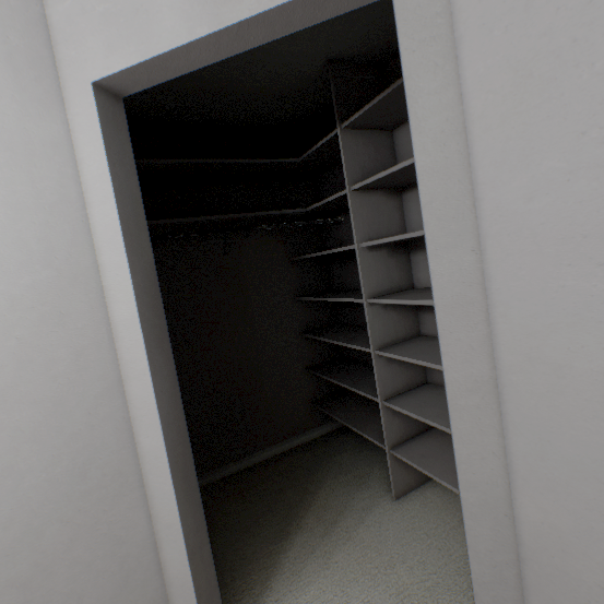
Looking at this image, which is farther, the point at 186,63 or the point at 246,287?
the point at 246,287

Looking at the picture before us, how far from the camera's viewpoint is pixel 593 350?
64 centimetres

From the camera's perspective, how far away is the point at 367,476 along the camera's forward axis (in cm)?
234

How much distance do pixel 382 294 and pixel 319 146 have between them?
972mm

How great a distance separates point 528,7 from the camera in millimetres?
615

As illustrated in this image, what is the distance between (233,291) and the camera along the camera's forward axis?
104 inches

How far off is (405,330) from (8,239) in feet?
6.06

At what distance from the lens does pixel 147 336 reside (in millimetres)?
1176

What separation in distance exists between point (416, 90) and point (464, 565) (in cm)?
192

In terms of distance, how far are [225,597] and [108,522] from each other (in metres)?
0.83

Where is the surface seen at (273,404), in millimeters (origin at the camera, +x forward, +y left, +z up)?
(2799, 220, -805)

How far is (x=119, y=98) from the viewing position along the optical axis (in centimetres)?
117

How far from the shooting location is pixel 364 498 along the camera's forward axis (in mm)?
2140

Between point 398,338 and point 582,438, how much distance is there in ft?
4.49

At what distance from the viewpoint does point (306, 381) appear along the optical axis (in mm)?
2921

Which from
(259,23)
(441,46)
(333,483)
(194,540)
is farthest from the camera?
(333,483)

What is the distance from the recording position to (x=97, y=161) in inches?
43.6

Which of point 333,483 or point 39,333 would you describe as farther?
point 333,483

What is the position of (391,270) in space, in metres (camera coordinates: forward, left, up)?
(2.03, -0.53, 0.19)

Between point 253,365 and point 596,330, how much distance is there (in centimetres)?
232

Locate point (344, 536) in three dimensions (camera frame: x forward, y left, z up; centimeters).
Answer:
(188, -23, -123)

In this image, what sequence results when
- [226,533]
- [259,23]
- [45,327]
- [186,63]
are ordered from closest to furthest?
[259,23]
[186,63]
[45,327]
[226,533]
